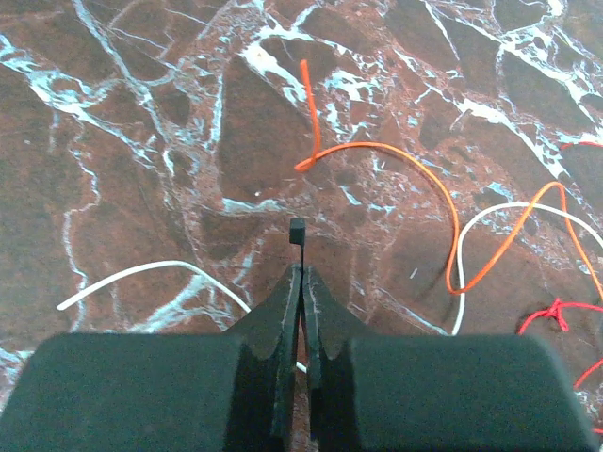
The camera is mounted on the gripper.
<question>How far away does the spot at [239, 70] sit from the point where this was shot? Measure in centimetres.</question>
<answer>Roughly 21.8 cm</answer>
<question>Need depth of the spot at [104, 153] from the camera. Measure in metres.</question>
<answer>Roughly 0.181 m</answer>
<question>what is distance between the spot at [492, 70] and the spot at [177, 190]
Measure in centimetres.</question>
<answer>Roughly 24.2 cm</answer>
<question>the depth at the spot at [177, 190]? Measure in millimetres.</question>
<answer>Roughly 183 mm</answer>
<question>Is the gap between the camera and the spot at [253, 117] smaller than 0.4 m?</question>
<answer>Yep</answer>
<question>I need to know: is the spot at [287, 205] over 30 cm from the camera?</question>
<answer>Nope</answer>
